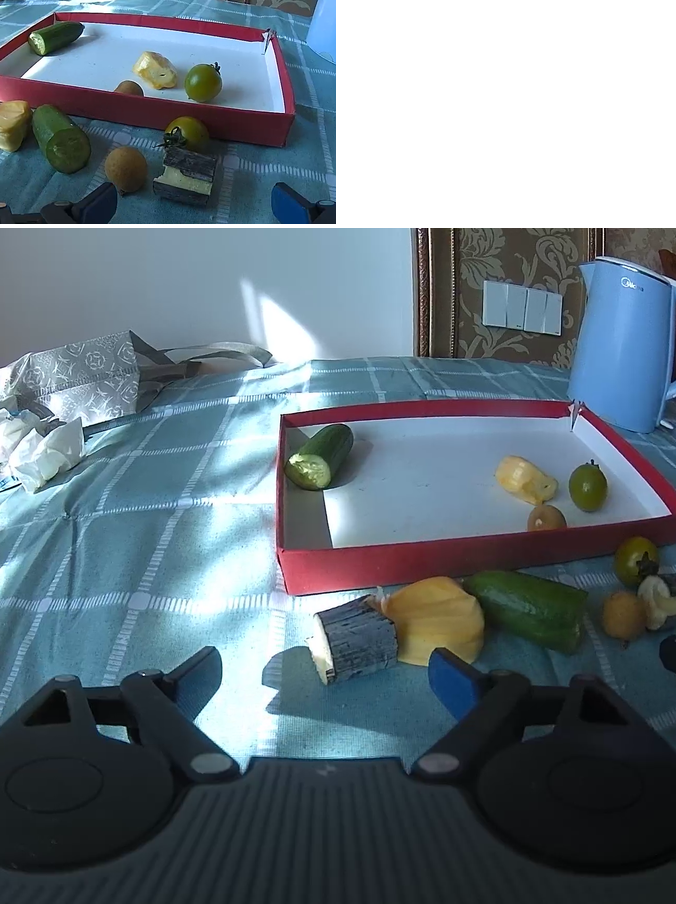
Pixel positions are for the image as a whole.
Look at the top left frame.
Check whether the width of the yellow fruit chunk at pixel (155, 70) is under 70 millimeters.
yes
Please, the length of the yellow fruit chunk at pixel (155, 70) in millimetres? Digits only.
47
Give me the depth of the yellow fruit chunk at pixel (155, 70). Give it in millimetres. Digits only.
280
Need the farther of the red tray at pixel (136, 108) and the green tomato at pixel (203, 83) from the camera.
green tomato
